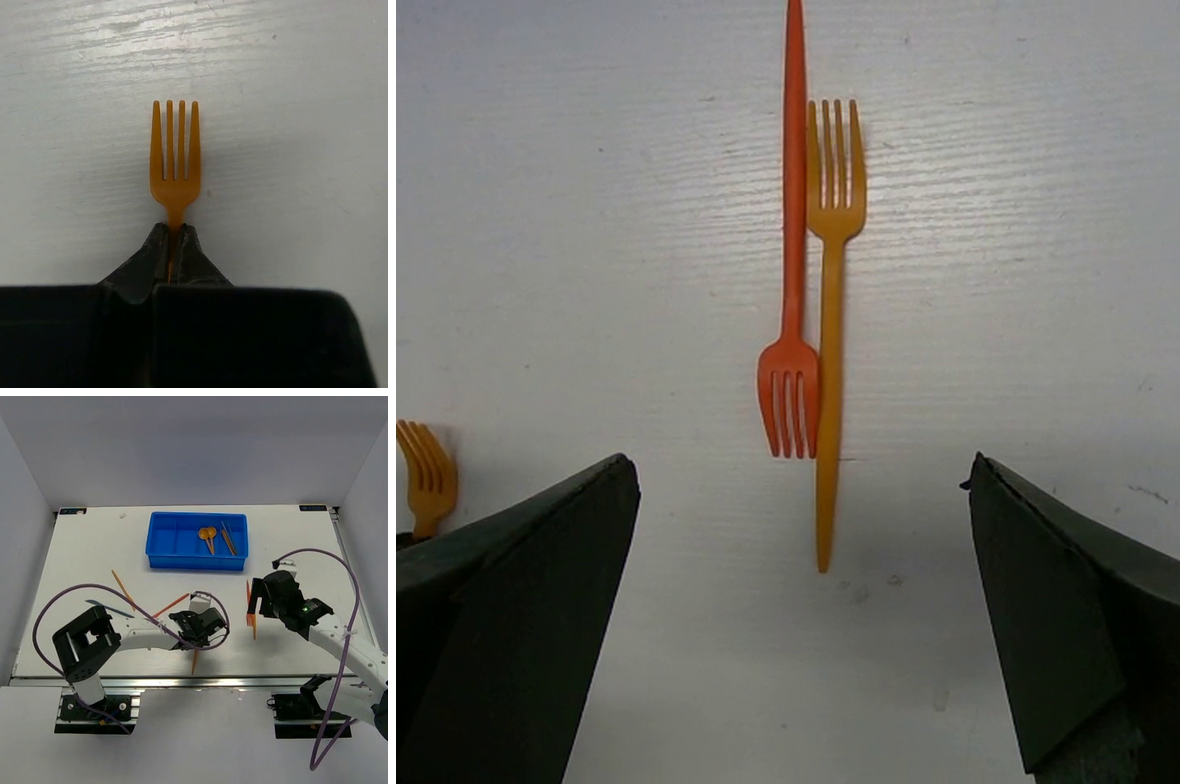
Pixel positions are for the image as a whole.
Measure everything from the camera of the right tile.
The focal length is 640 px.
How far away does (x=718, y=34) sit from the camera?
0.247m

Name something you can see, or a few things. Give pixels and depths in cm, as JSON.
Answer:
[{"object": "red-orange fork", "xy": [792, 294], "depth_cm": 24.6}, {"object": "orange fork", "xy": [832, 328], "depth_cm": 24.5}]

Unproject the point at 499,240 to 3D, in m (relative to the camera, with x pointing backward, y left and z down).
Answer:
(-0.273, 0.119, -0.063)

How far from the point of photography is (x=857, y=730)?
26.2cm

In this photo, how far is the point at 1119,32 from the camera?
8.56 inches

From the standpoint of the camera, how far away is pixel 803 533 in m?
0.258

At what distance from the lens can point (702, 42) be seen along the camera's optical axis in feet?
0.815

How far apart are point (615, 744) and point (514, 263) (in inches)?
8.40

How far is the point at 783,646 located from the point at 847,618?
30 millimetres

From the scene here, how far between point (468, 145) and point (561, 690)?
0.241 m

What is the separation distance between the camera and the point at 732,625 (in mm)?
268

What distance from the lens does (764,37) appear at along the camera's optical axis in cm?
24.3

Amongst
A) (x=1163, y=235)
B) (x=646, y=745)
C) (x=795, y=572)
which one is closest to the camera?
(x=1163, y=235)

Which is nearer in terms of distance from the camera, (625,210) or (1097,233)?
(1097,233)

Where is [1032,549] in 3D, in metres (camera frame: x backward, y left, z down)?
(-0.103, -0.040, 0.026)

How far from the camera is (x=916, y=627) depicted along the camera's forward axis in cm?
25.2

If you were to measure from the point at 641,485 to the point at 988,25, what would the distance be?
221 mm

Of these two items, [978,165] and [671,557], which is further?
[671,557]
